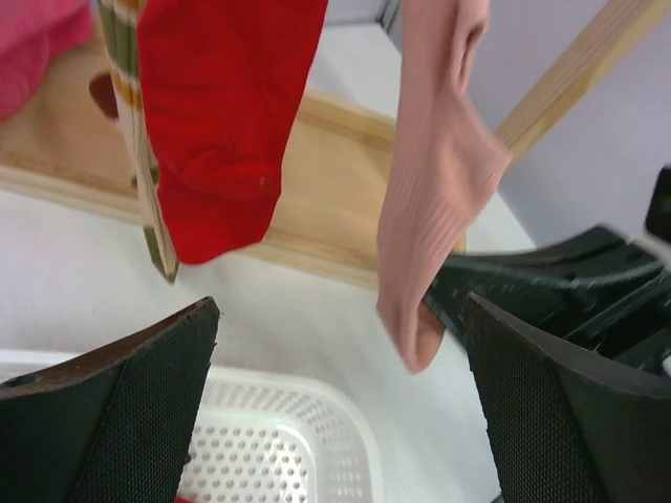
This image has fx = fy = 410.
Measured from the fingertips, the pink sock @ (435, 199) is fifty-nine millimetres away.
The red sock @ (225, 126) is located one hundred thirty-nine millimetres from the end effector's fingertips.
